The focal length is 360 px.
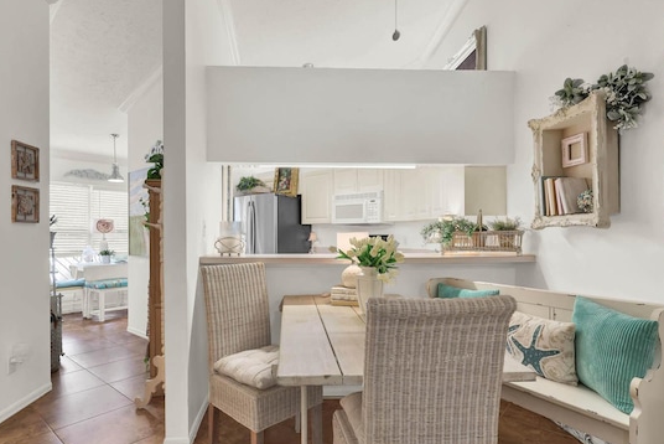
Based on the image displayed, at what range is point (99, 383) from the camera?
2.79 metres

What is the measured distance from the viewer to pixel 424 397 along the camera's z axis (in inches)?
42.8

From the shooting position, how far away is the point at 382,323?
1.01 m

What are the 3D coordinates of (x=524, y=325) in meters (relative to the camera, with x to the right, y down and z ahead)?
(1.05, 0.57, 2.07)

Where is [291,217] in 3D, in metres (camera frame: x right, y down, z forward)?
(-0.57, -0.06, 4.92)

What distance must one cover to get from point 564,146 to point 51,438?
354 centimetres

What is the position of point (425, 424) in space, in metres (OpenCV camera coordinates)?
(0.28, 0.61, 1.10)

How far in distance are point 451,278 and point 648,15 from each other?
1703 millimetres

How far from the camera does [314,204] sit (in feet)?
16.4

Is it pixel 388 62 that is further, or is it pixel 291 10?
pixel 388 62

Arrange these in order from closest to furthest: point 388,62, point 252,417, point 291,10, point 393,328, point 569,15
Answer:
point 393,328
point 252,417
point 569,15
point 291,10
point 388,62

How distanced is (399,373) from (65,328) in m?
5.16

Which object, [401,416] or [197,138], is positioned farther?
[197,138]

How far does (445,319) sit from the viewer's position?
1033mm

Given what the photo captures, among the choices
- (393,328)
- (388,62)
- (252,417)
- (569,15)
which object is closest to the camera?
(393,328)

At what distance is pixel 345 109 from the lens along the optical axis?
2.71 meters

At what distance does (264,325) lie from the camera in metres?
2.29

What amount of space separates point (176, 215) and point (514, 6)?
2779 millimetres

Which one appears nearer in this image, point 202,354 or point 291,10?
point 202,354

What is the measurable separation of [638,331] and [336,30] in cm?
316

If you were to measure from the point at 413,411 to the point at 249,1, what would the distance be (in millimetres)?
3128

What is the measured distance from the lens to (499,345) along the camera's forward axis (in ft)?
3.60

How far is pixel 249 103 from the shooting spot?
8.63 feet
